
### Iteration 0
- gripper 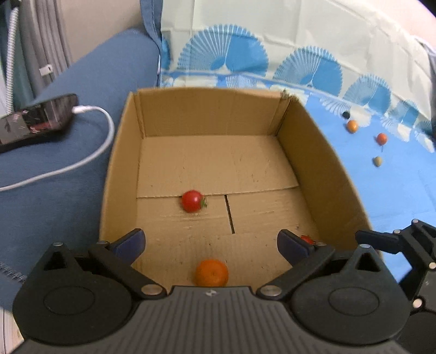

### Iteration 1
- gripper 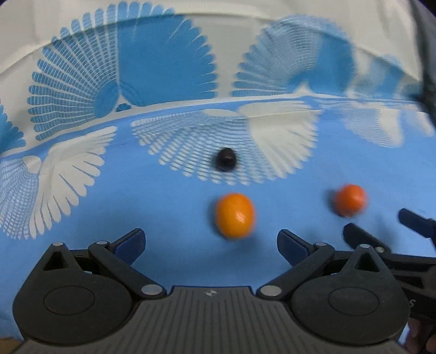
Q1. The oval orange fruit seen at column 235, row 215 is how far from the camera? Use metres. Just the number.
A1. 0.165


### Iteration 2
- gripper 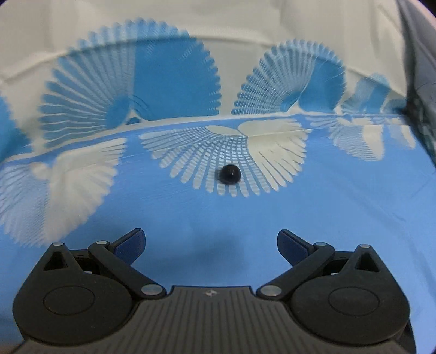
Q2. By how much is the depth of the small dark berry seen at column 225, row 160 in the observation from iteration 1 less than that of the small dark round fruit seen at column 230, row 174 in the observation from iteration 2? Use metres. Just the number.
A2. 0.036

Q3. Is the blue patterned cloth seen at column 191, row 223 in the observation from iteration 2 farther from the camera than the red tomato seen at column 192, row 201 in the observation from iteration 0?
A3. No

